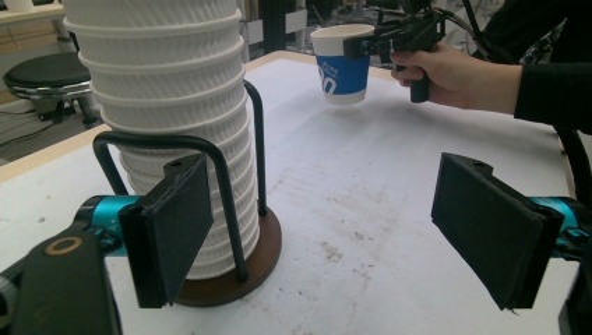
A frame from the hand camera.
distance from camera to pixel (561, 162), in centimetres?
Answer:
The camera is 35.4 centimetres from pixel (561, 162).
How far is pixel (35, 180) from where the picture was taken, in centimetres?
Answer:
Pixel (35, 180) sits about 31.7 centimetres away.
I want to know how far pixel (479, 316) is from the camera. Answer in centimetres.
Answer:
Looks like 20.4 centimetres.
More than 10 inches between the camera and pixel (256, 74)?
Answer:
yes
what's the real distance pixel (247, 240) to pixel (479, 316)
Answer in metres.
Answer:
Somewhere around 0.167 metres.
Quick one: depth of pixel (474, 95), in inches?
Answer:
Somewhere near 14.9 inches.
